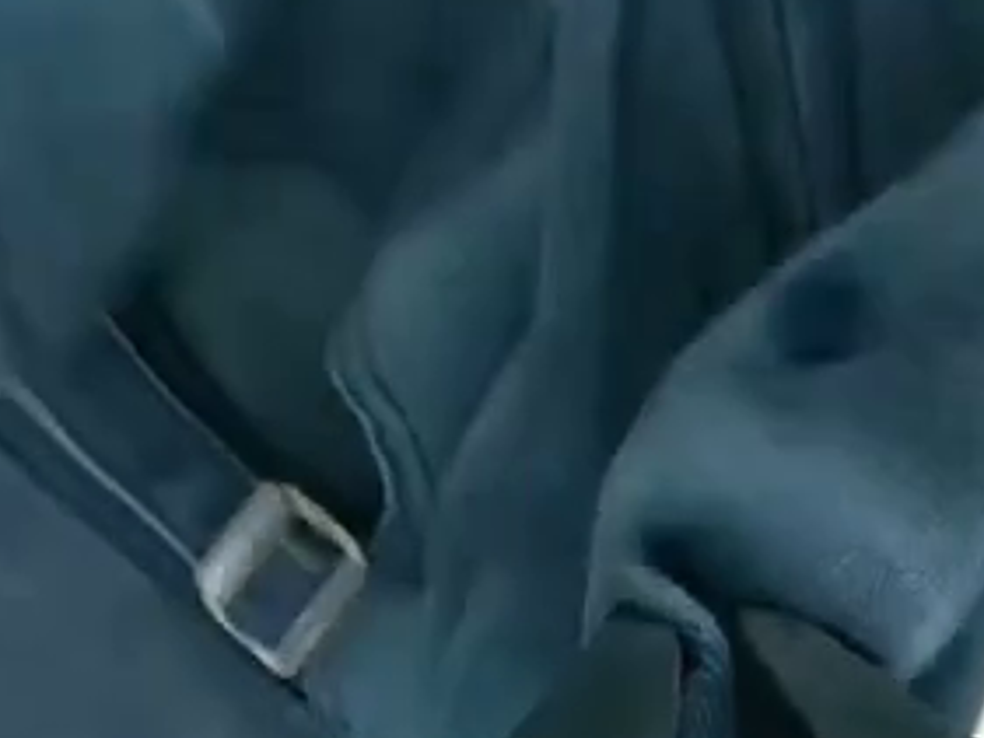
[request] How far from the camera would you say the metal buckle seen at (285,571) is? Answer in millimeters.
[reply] Roughly 188 mm from the viewpoint.
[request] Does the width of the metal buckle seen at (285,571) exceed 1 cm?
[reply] Yes
